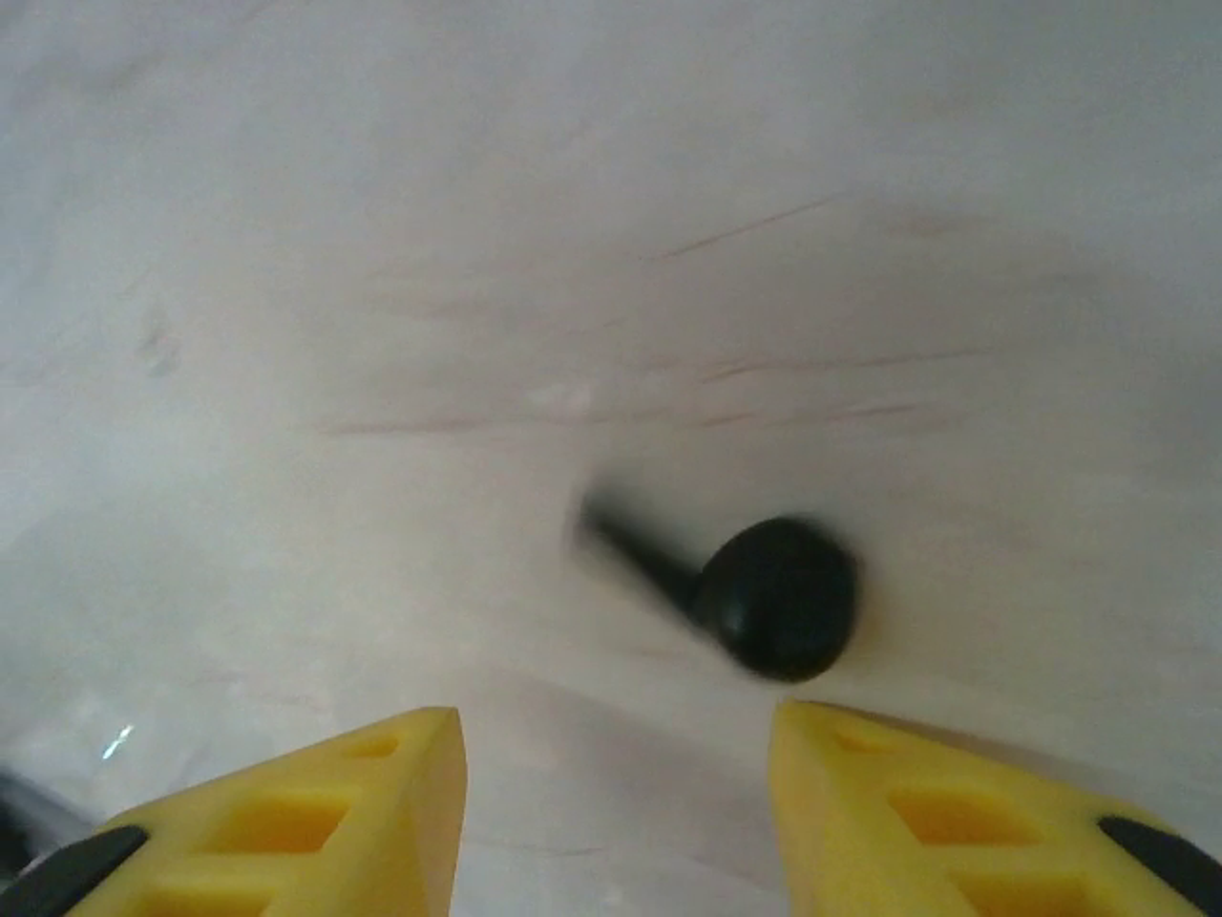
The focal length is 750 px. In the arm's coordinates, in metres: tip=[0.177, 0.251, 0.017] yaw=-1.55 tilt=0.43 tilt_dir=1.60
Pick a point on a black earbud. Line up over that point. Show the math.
Black earbud: pixel (774, 597)
Spot straight below the gripper: (643, 693)
Error right in the image ~ 0.017 m
Error up in the image ~ 0.025 m
Image right, in the arm's axes = (cos(yaw), sin(yaw)) = (cos(-1.55), sin(-1.55)) = (0.021, -1.000)
Image up, in the arm's axes = (-sin(yaw), cos(yaw)) = (1.000, 0.021)
Move = error right * image right + error up * image up = 0.017 * (0.021, -1.000) + 0.025 * (1.000, 0.021) = (0.025, -0.016) m
New position = tip + move = (0.177, 0.251) + (0.025, -0.016) = (0.202, 0.235) m
Distance to move = sqrt(0.025**2 + (-0.016)**2) = 0.030 m
Already lined up (within 0.02 m)? 0.030 >= 0.02, so no
